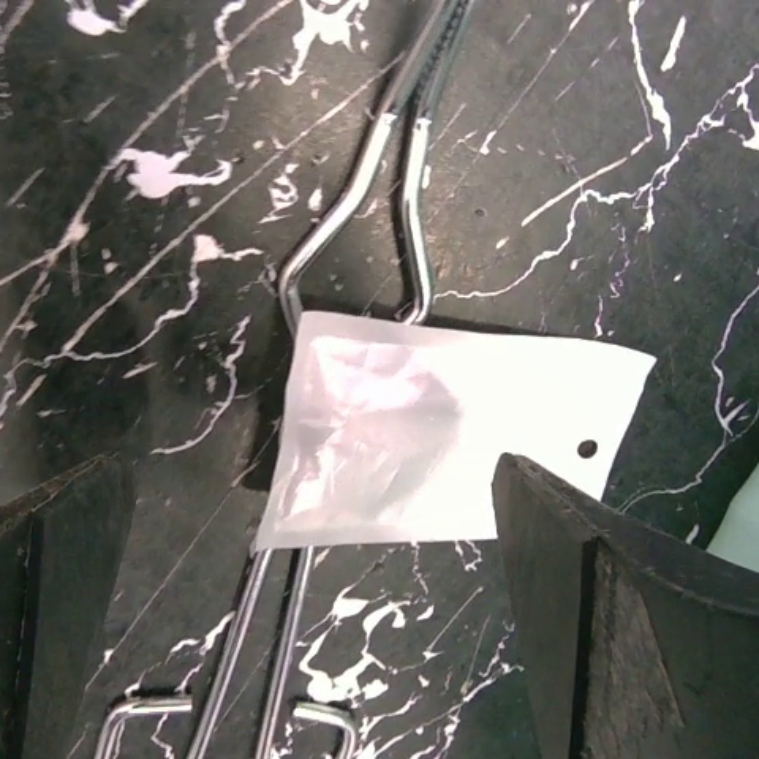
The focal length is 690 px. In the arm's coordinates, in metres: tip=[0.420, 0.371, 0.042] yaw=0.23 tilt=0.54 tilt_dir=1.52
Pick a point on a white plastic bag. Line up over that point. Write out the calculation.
White plastic bag: pixel (416, 402)
Spot straight below the gripper: (304, 451)
Offset right in the image ~ 0.028 m
Offset up in the image ~ 0.008 m
Image right, in the arm's axes = (cos(yaw), sin(yaw)) = (cos(0.23), sin(0.23)) = (0.974, 0.228)
Image up, in the arm's axes = (-sin(yaw), cos(yaw)) = (-0.228, 0.974)
Move = offset right * image right + offset up * image up = 0.028 * (0.974, 0.228) + 0.008 * (-0.228, 0.974) = (0.025, 0.014) m
Target = tip + move = (0.420, 0.371) + (0.025, 0.014) = (0.445, 0.385) m
Length of the move = sqrt(0.025**2 + 0.014**2) = 0.029 m
Lined up to begin with (within 0.02 m)? 0.029 >= 0.02, so no
